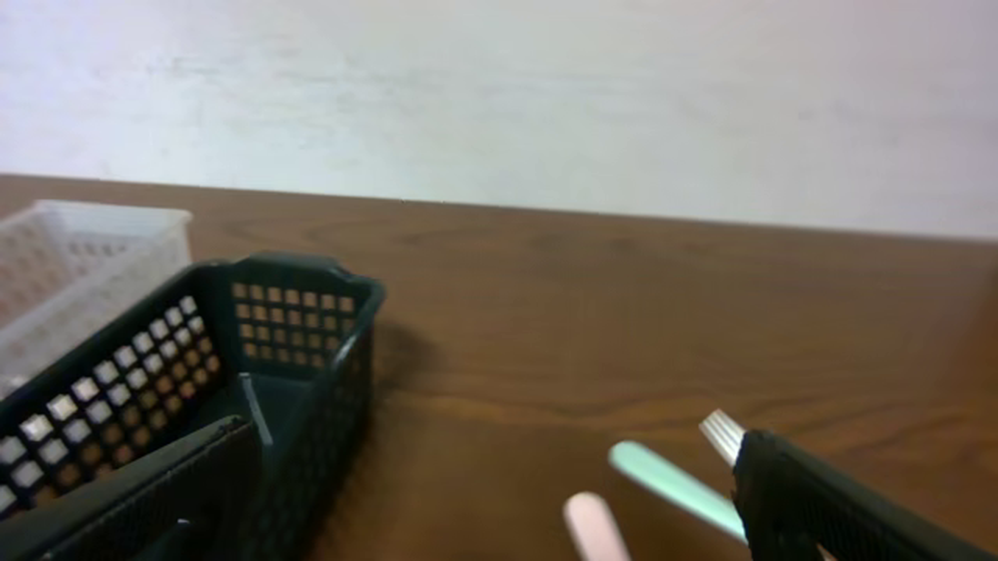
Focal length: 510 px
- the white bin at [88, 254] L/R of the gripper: left
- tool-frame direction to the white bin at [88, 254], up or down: down
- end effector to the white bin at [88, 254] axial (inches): 11
